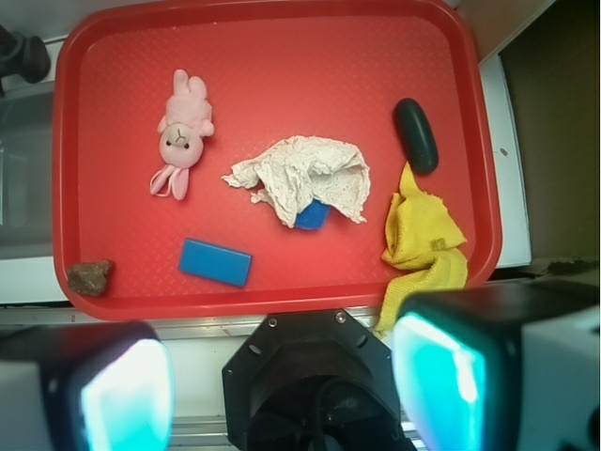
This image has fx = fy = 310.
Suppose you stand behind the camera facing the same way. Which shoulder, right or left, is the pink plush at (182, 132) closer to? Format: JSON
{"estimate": "left"}

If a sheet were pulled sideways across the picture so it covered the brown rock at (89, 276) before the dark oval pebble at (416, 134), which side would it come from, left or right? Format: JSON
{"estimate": "left"}

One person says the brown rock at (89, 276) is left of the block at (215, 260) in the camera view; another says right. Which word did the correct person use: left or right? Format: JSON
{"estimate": "left"}

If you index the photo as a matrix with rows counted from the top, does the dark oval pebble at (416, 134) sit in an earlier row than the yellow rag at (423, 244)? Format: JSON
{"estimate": "yes"}

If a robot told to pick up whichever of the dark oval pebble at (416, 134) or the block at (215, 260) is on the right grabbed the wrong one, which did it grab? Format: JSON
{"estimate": "the block"}

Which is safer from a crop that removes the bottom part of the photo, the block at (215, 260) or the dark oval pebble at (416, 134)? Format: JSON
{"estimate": "the dark oval pebble"}

